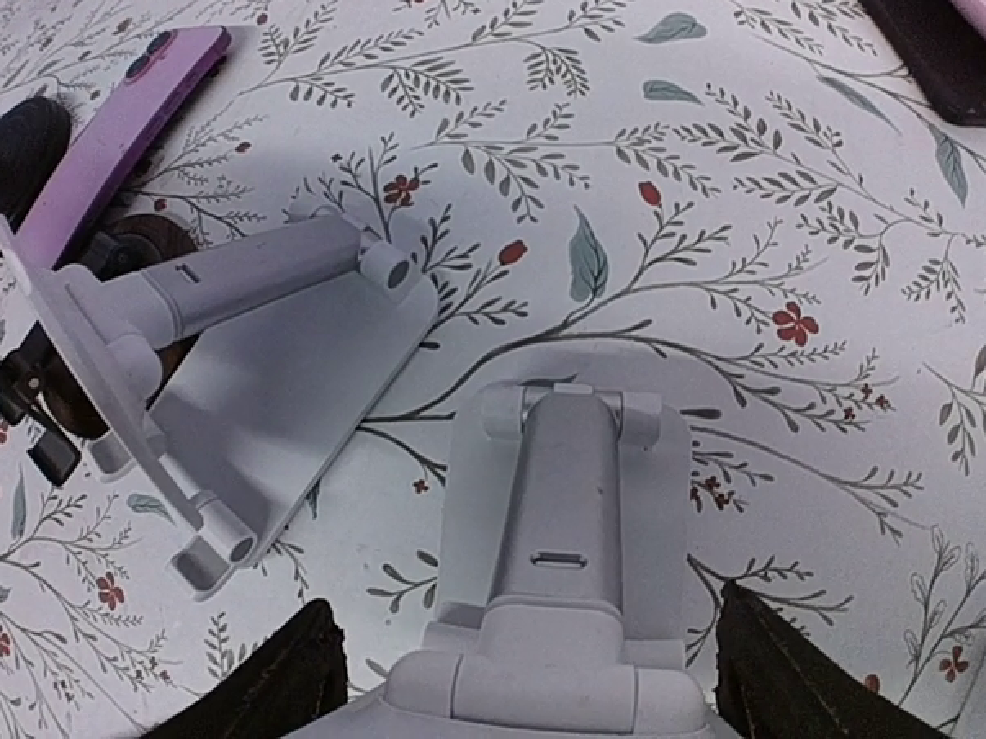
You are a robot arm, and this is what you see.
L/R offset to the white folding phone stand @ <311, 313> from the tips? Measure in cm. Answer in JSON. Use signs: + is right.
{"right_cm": -6.7}
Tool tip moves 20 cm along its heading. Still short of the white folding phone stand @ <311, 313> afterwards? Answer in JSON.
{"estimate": false}
